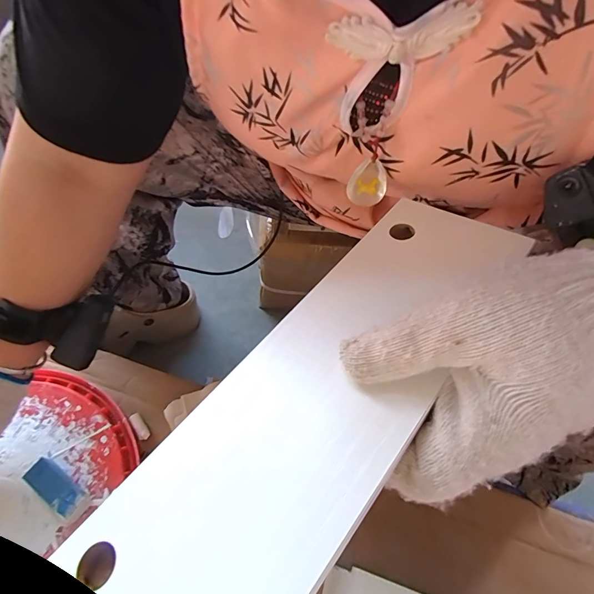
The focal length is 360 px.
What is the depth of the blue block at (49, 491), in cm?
36.0
